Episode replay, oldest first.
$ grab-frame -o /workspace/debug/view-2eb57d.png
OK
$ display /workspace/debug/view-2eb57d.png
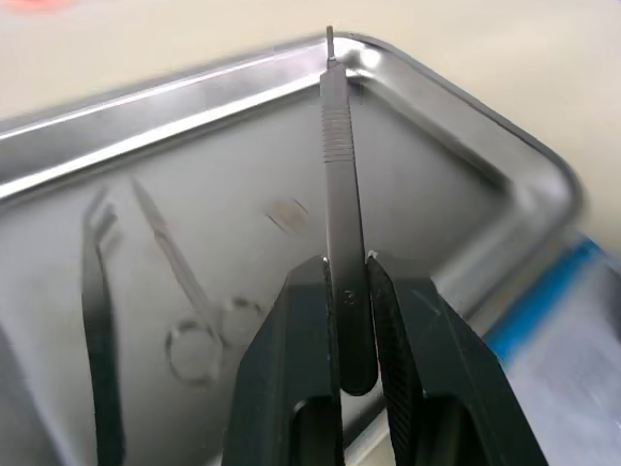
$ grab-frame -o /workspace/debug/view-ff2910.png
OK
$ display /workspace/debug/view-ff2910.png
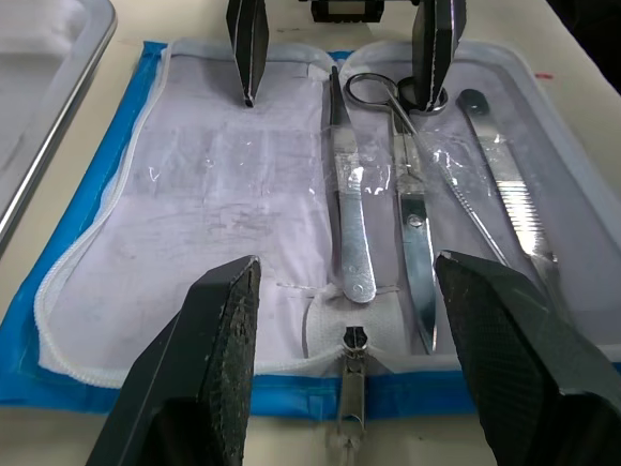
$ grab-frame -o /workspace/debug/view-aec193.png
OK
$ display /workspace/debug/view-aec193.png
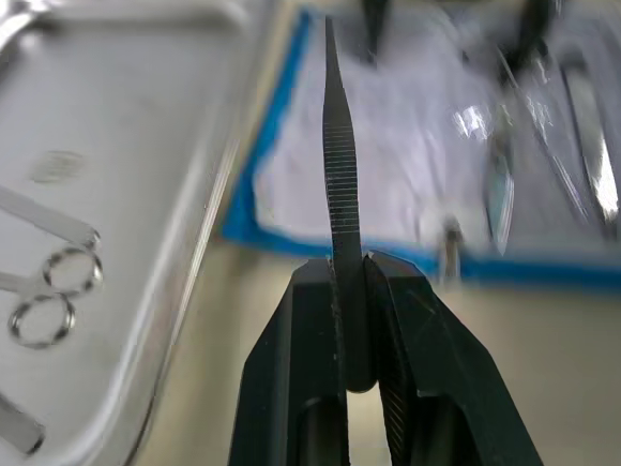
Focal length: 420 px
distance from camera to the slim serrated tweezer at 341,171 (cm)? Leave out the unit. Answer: 9.8
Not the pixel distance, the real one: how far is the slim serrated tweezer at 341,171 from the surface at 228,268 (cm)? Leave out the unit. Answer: 9.2
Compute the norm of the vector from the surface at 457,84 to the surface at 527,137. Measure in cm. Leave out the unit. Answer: 4.6
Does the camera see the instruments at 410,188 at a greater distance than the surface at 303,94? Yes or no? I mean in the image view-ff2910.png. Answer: No.
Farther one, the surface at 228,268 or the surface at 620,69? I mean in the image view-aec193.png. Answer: surface at 620,69
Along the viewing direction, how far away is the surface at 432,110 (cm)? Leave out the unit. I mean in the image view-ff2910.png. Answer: 17.3
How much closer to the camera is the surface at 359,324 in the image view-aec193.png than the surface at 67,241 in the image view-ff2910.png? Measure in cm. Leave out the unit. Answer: 4.3
